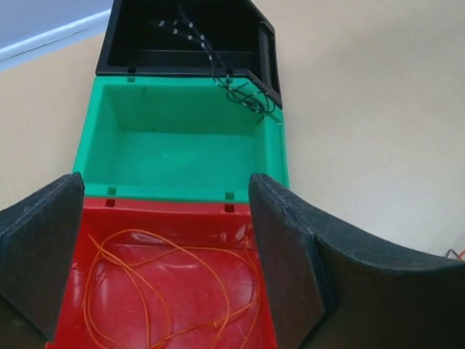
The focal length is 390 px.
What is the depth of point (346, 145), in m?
0.402
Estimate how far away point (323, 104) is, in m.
0.432
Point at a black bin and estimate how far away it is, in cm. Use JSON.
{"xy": [140, 47], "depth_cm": 47.7}
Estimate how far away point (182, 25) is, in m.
0.451
